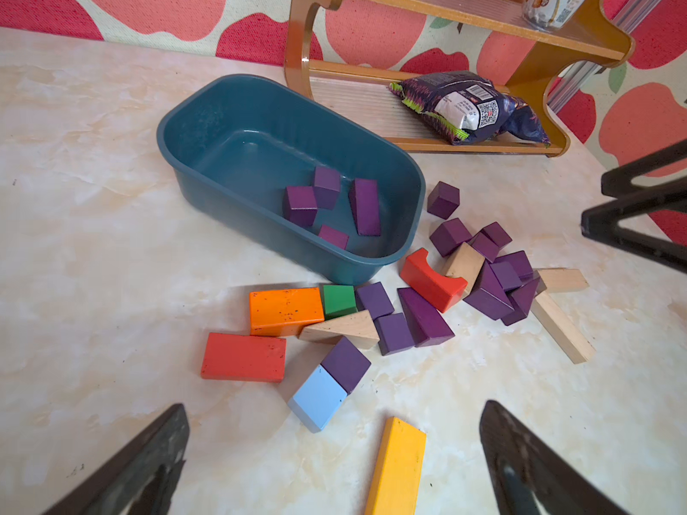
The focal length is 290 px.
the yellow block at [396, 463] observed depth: 21.4 cm
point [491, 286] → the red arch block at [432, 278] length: 7.5 cm
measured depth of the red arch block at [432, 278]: 28.5 cm
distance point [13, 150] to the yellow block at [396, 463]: 42.2 cm
